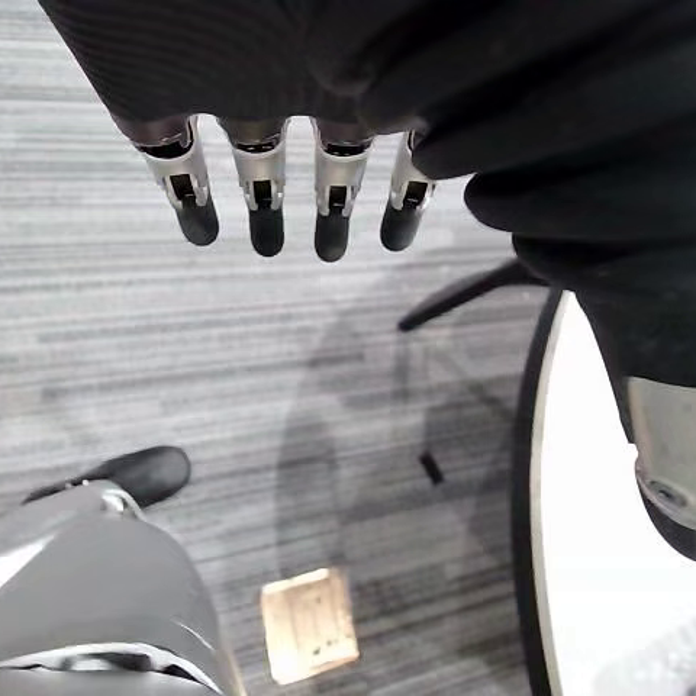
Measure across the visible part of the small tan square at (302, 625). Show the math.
Real span ≈ 10.8 cm
Opposite edges: (265, 632), (351, 618)
Apparent span = √((351 - 265)² + (632 - 618)²) = 87 px
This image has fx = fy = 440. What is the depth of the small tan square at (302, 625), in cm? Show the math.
Depth = focal length · real span / apparent span = 440 · 10.8 / 87 = 54.6 cm
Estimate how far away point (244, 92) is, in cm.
7.7
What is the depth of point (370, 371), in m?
0.623
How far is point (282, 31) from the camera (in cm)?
6.4
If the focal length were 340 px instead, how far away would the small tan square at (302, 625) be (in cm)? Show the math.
Depth = focal length · real span / apparent span = 340 · 10.8 / 87 = 42.2 cm
